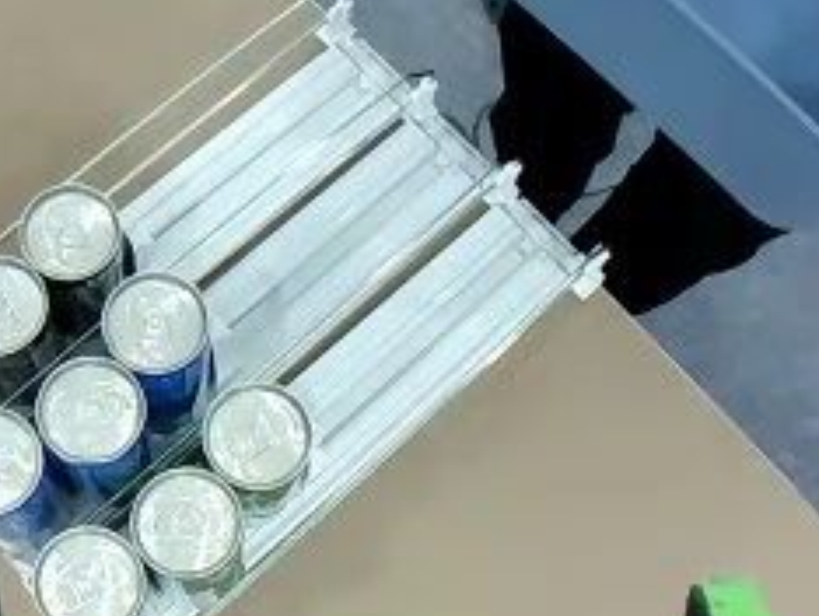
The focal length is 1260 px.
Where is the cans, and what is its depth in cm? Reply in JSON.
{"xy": [78, 414], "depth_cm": 57.6}
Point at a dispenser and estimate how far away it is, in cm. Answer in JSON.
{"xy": [341, 225], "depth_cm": 76.6}
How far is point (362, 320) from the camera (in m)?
0.749
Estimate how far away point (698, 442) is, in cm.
74.0
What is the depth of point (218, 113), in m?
0.790
